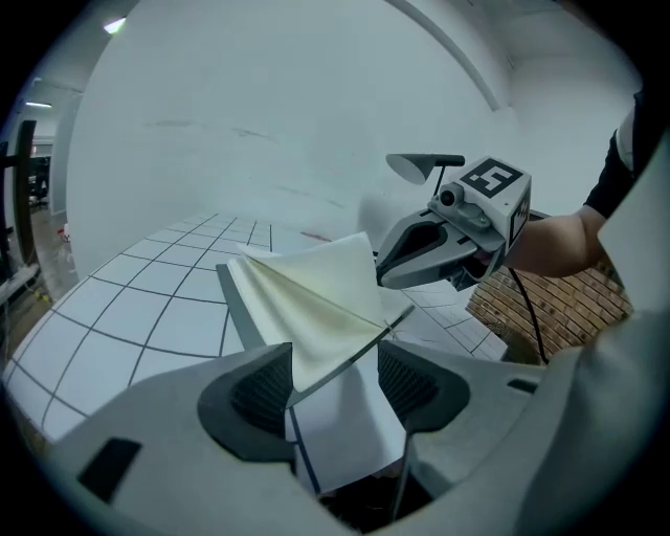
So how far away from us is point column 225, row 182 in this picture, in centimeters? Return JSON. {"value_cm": 43.6}
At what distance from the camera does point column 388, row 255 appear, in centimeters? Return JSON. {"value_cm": 16.3}
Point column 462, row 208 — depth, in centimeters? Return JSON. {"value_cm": 13.7}
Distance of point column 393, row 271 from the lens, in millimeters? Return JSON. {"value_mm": 147}
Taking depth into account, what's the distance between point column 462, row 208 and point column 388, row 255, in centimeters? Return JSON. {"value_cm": 9.7}
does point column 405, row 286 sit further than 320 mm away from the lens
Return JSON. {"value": false}
